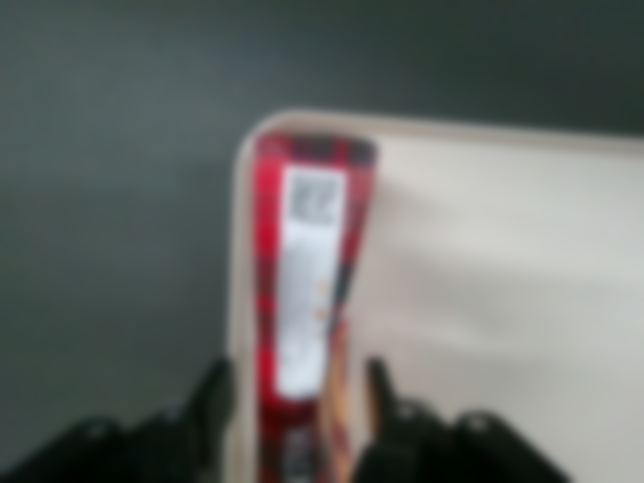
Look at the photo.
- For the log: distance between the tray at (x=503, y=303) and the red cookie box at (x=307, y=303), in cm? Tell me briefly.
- About 16.4cm, straight-line.
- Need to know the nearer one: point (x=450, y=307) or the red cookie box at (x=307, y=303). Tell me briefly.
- The red cookie box at (x=307, y=303) is closer to the camera.
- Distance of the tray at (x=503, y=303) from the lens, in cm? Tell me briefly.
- About 23.8cm from the camera.
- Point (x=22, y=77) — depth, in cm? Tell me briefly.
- Point (x=22, y=77) sits about 22.0cm away.
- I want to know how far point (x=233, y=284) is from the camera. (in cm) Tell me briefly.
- I'd say 22.7cm.
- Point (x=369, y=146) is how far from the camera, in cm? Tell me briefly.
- Around 12.0cm.
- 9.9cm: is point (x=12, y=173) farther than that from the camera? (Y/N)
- Y
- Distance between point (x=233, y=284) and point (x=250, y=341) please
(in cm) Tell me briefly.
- That's roughly 3.7cm.
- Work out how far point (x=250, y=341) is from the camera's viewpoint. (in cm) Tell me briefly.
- Close to 23.6cm.
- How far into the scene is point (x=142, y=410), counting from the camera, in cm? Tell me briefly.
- Approximately 24.5cm.
